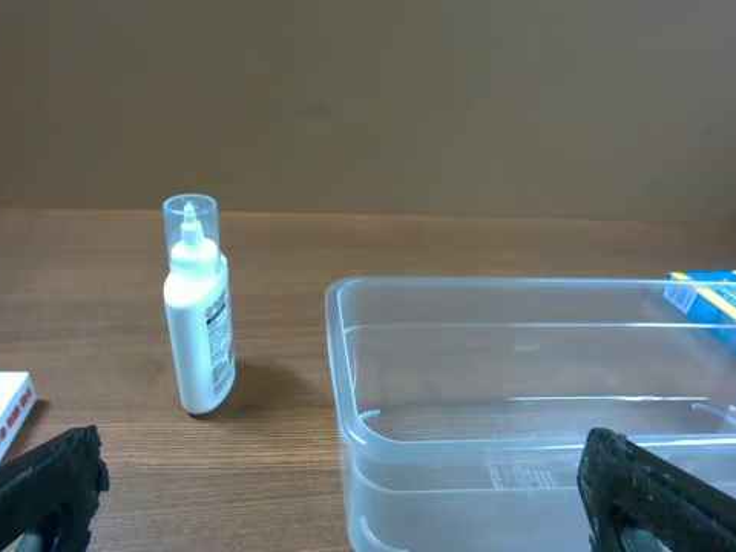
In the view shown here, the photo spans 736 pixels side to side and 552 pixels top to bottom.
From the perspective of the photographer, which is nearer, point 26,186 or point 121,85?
point 121,85

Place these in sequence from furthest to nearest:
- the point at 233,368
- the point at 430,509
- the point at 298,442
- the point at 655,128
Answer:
the point at 655,128 > the point at 233,368 > the point at 298,442 > the point at 430,509

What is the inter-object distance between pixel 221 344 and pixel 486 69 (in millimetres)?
432

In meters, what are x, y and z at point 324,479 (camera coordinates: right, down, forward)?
(-0.026, 0.120, 0.291)

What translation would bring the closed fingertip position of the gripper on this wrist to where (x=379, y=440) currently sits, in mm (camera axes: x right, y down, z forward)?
(10, 32, 105)

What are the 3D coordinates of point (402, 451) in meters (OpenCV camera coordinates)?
(0.014, 0.070, 0.199)

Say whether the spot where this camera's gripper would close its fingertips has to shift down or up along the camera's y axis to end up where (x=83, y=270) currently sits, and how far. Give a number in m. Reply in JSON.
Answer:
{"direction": "up", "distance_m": 0.039}

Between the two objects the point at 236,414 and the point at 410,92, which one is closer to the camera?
the point at 236,414

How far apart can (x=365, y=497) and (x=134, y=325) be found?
0.878ft

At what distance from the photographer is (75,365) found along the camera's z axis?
13.97 inches

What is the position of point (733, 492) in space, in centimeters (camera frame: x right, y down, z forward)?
(17.4, 10.4, 24.3)

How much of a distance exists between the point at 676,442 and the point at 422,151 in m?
0.451

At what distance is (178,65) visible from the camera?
0.520 meters

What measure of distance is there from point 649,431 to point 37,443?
40.0cm

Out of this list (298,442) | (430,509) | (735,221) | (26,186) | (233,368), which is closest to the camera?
(430,509)

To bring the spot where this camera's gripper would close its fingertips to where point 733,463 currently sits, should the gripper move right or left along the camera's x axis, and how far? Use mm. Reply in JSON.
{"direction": "right", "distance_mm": 170}

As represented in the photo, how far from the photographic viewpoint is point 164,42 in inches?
19.93

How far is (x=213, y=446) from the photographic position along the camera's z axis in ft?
0.999

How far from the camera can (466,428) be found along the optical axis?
1.104 ft

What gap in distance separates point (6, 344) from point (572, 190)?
0.631m

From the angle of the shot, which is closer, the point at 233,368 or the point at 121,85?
the point at 233,368

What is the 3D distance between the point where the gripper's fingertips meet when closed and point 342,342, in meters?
0.152

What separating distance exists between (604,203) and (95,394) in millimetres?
625

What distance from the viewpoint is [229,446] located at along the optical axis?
0.306 m

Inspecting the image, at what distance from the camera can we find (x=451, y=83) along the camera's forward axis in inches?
22.11

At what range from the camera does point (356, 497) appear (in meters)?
0.231

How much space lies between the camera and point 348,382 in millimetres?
226
